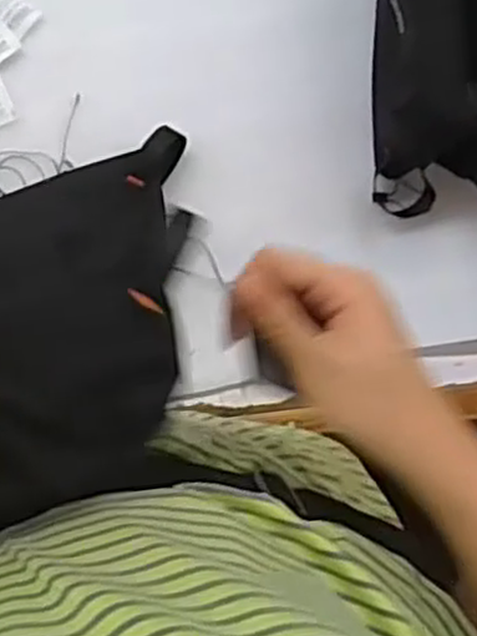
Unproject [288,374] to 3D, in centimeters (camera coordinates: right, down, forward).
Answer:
(2.1, 2.3, 37.8)

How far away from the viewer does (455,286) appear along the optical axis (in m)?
0.584

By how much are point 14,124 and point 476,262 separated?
32.6 centimetres

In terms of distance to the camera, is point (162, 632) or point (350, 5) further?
point (350, 5)

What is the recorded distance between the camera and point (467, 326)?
0.590m

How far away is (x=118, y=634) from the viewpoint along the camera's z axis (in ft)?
0.948

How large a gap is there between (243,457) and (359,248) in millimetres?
197

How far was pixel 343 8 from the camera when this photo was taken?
0.565 m

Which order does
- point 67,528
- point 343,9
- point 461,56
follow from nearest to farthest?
point 67,528
point 461,56
point 343,9

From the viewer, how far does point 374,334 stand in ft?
1.275

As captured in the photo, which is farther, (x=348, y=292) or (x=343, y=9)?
(x=343, y=9)

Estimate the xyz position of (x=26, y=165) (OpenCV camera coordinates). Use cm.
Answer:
(-14.3, -10.2, 54.0)

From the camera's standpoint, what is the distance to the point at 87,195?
1.719 feet

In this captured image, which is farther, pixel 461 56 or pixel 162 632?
pixel 461 56

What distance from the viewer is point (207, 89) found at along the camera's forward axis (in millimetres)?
557

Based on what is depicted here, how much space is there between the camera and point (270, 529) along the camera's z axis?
1.246 ft

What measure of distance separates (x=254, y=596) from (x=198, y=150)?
0.322 metres

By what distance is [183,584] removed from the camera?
0.312 metres

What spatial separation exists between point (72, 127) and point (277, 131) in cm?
14.1

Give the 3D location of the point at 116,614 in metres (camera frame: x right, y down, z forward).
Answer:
(-0.042, 0.097, 0.299)

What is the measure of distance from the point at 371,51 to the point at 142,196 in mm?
193

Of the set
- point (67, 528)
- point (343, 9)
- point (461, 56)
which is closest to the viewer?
point (67, 528)

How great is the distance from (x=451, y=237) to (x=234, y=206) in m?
0.146
